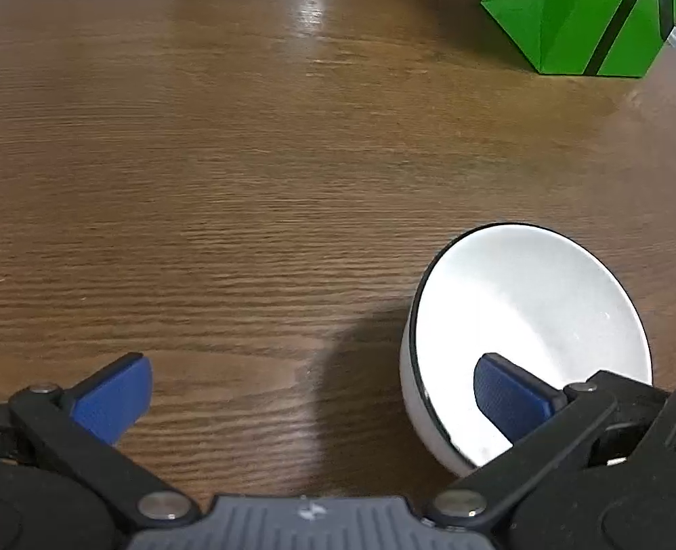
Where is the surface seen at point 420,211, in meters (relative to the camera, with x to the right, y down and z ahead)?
(0.046, -0.035, 0.276)

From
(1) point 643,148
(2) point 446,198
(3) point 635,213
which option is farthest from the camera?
(1) point 643,148

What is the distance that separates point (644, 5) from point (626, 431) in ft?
1.38

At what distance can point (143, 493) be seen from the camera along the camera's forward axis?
63 mm

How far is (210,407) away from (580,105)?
1.187ft

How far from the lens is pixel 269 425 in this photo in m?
0.20

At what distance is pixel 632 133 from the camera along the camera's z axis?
375mm

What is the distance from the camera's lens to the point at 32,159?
0.773 ft

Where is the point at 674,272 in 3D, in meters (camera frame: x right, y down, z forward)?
(0.241, 0.003, 0.306)

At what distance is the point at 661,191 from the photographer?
346mm

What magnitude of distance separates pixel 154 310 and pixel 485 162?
216 millimetres

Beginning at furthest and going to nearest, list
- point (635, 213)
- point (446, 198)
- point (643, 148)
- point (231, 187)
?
point (643, 148) > point (635, 213) > point (446, 198) > point (231, 187)

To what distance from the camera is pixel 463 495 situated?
2.55 inches

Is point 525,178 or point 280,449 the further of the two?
point 525,178

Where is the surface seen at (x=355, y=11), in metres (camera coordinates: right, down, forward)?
(0.015, -0.205, 0.360)

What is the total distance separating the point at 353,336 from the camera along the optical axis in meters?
0.23

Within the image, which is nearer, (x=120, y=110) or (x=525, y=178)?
(x=120, y=110)

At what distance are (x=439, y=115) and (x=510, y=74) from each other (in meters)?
0.10

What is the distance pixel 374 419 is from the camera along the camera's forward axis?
216mm

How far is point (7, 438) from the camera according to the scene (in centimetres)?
8.0

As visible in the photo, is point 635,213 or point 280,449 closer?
point 280,449

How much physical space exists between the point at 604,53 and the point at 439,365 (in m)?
0.36

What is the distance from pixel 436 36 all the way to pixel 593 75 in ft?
0.53
